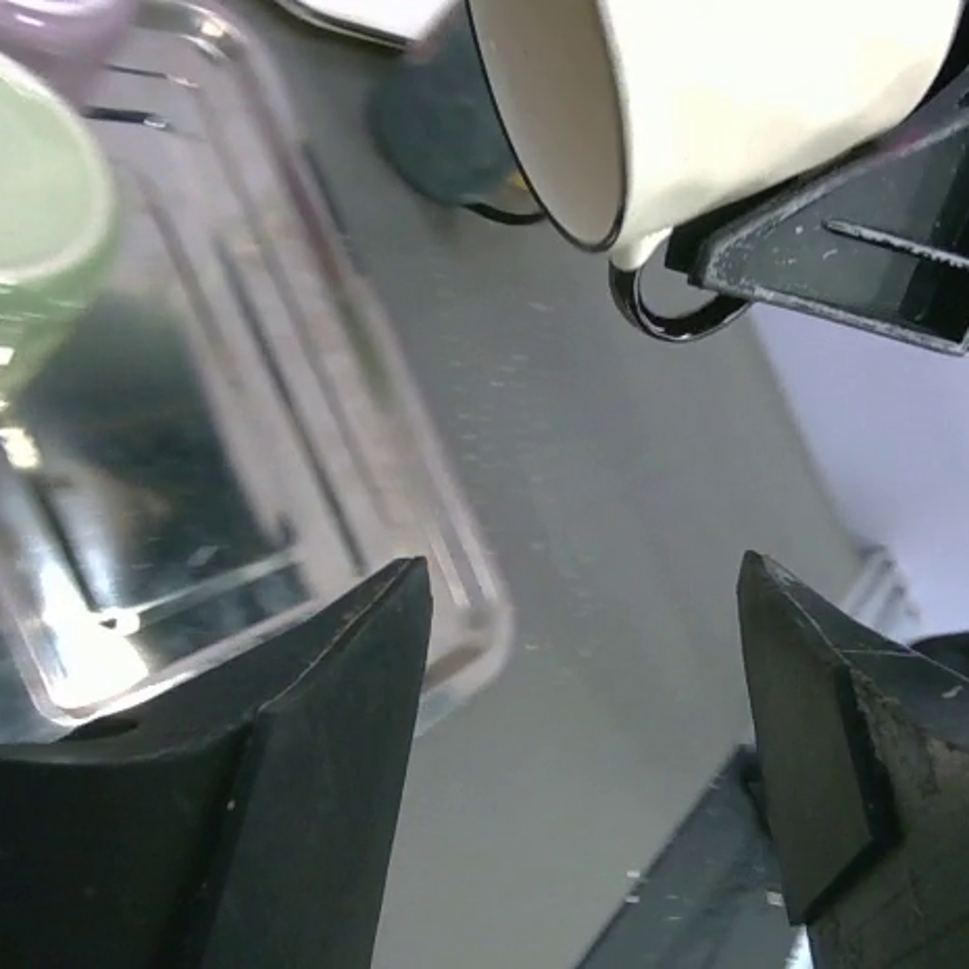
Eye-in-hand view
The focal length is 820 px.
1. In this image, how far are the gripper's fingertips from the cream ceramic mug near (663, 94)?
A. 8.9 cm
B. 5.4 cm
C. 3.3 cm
A.
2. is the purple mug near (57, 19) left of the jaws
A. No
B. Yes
B.
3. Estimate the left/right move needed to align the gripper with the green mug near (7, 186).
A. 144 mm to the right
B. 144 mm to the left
B.
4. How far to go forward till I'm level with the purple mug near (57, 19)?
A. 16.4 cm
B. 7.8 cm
A.
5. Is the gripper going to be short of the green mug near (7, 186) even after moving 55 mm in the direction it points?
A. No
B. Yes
B.
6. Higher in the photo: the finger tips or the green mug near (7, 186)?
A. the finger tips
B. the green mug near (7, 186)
B.
